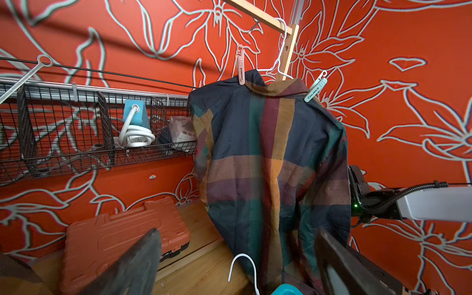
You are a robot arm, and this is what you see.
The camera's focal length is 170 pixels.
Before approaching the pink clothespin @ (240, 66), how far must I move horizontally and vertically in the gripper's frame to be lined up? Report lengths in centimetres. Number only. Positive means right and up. [0.3, 6.5]
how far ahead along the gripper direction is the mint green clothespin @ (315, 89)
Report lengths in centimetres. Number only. 31.7
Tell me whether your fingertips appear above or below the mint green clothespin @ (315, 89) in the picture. below
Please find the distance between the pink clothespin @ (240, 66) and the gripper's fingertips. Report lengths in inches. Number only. 12.5
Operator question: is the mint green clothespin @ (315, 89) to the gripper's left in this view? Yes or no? no
